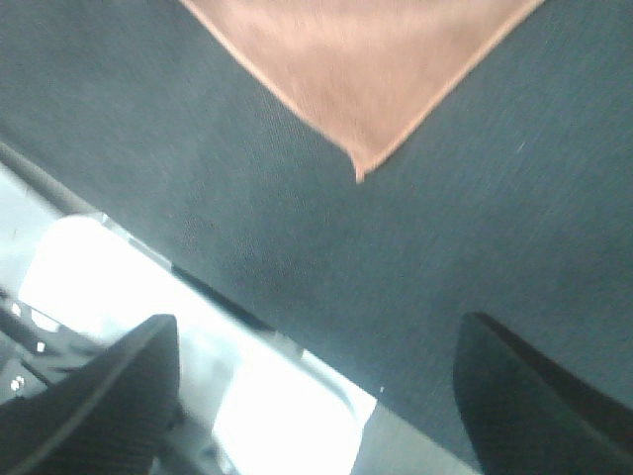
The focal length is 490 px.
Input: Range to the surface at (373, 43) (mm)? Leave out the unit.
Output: 335
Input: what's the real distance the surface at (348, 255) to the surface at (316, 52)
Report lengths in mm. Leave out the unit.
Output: 144
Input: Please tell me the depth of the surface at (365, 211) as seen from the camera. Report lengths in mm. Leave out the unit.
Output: 344
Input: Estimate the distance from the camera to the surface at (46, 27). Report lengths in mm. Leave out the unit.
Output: 412
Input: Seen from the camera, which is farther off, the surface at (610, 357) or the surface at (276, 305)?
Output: surface at (276, 305)
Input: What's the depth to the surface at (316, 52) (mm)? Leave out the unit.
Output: 346
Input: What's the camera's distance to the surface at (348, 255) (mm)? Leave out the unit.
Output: 349
